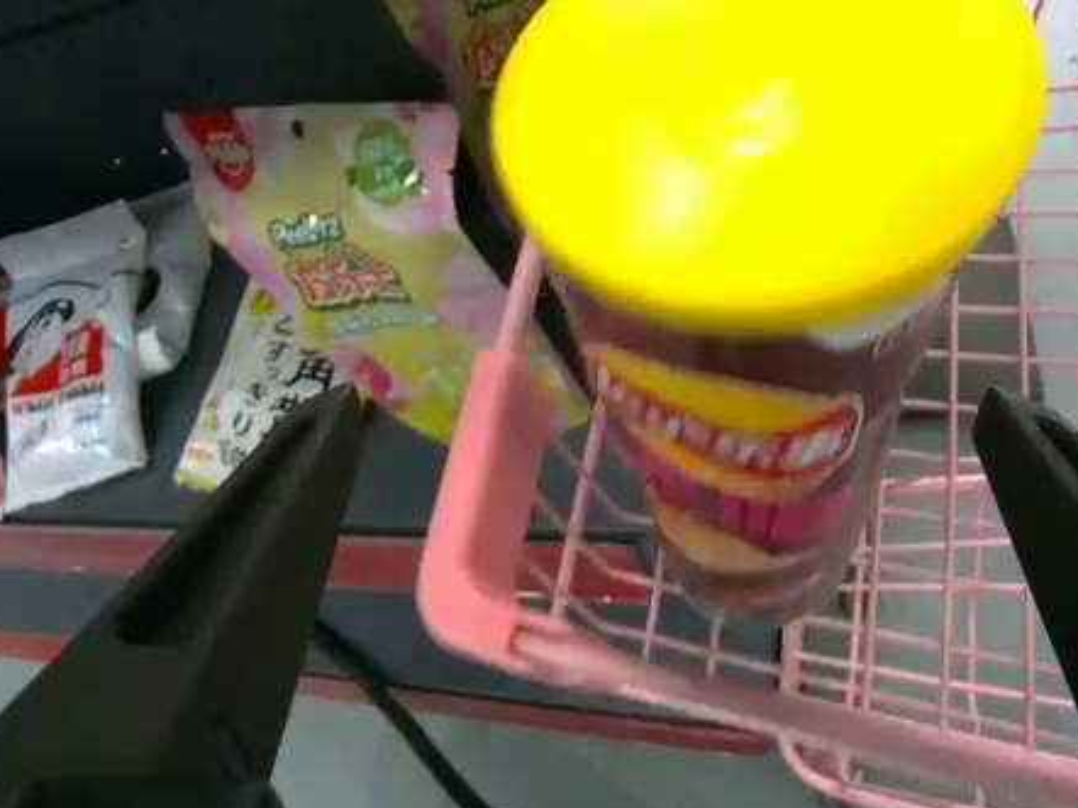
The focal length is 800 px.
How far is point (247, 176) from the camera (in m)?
0.371
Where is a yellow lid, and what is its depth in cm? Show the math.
Pixel: (762, 150)
Edge pixels: (498, 165), (1023, 165)
Apparent size = 1023 - 498 = 525 px
Real size ≈ 6.3 cm
Distance = focal length * real size / apparent size = 800 * 6.3 / 525 = 9.6 cm
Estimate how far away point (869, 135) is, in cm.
9.4
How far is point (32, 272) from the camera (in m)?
0.629
